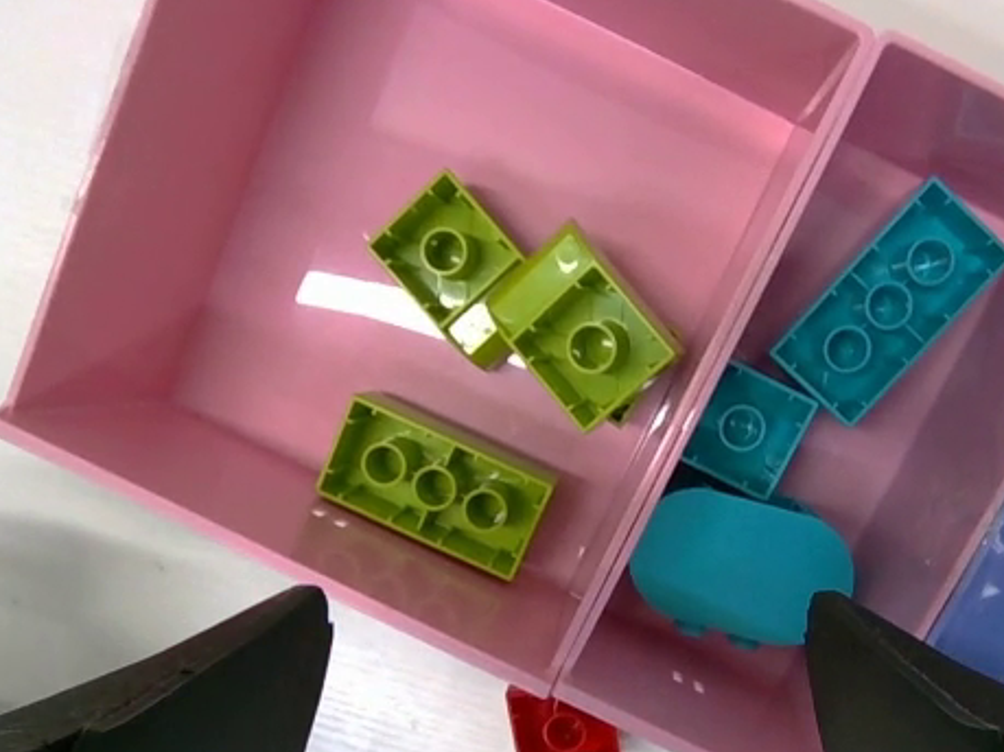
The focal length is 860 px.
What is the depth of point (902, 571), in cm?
22.6
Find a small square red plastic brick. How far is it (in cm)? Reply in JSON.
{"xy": [565, 746], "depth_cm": 26.2}
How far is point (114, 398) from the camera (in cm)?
24.1
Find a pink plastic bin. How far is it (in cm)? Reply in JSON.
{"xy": [215, 320], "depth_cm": 26.5}
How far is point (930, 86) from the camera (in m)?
0.191
